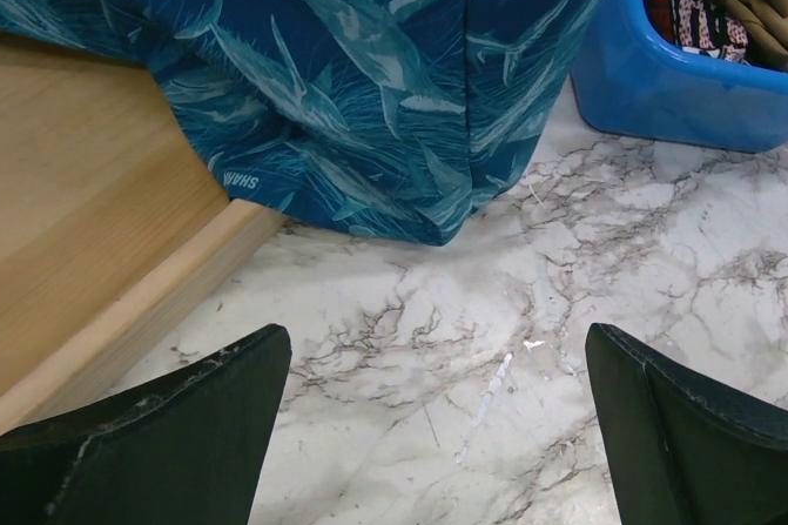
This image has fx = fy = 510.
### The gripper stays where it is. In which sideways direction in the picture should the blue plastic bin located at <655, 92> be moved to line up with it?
left

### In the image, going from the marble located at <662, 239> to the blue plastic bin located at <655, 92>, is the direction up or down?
up

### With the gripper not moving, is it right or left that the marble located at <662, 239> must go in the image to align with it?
left

